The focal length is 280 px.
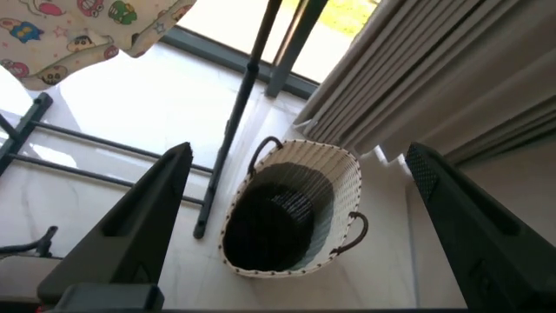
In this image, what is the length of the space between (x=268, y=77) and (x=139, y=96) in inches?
27.89

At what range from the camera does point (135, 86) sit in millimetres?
1381

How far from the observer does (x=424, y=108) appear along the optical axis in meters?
1.476

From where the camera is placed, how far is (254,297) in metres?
1.216

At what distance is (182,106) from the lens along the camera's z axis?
1.441 m

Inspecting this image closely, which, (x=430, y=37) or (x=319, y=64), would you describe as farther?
(x=319, y=64)

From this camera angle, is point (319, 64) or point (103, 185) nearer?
point (103, 185)

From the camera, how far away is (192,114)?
56.81 inches

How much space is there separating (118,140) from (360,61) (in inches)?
46.79

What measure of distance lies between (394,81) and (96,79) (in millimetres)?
1443

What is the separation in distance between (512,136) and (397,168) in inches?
24.17

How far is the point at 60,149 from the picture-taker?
117.0 cm

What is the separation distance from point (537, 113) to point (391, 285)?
105.2cm

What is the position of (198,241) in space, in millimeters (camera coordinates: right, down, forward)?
(-344, 371, 1232)

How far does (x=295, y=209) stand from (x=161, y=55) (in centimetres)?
107.1

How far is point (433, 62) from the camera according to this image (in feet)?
4.174

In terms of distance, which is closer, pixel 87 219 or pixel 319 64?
pixel 87 219

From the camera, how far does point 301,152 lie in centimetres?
110.7

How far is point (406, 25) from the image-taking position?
1.186m

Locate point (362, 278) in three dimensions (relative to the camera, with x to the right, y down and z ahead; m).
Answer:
(0.442, 0.624, 1.428)

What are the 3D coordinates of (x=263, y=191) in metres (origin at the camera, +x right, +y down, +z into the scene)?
(-0.058, 0.159, 1.288)
